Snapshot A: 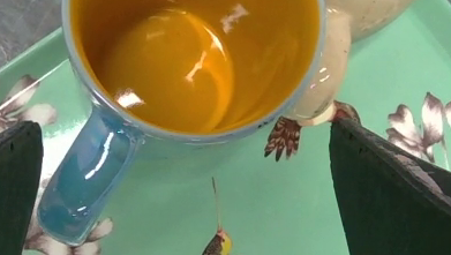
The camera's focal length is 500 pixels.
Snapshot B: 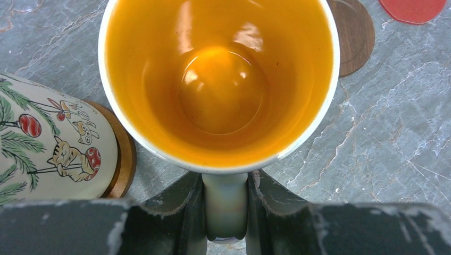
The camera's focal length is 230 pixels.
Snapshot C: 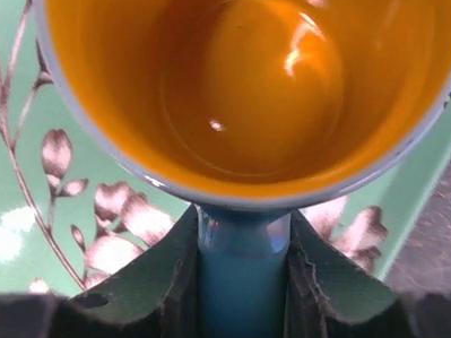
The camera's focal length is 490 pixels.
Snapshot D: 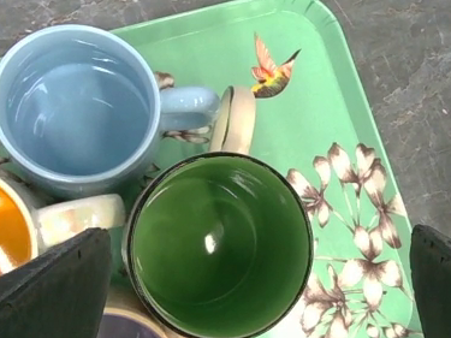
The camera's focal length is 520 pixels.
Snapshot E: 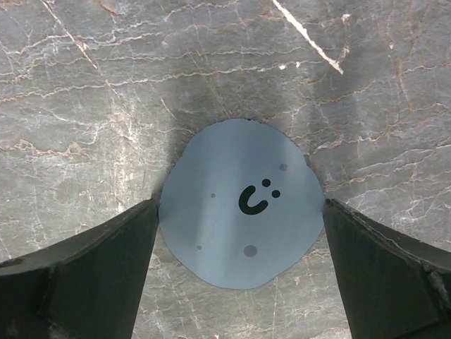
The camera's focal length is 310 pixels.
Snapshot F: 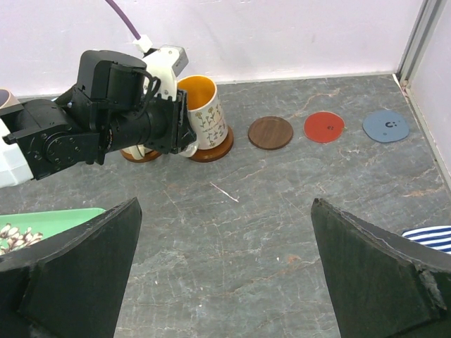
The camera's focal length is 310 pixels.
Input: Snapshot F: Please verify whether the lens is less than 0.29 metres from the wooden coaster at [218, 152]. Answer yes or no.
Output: no
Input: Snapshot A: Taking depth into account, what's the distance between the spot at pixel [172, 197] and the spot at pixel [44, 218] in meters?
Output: 0.103 metres
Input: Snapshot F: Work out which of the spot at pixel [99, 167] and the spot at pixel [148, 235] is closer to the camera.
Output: the spot at pixel [148, 235]
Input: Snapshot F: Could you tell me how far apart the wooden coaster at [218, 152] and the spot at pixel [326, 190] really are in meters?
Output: 0.212 metres
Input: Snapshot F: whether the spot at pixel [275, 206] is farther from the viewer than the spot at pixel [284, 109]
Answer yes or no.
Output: no
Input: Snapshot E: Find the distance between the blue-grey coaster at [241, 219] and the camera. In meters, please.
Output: 0.155 metres
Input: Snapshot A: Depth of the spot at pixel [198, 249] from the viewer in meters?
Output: 0.260 metres
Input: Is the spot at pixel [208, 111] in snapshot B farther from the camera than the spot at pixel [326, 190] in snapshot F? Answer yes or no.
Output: no
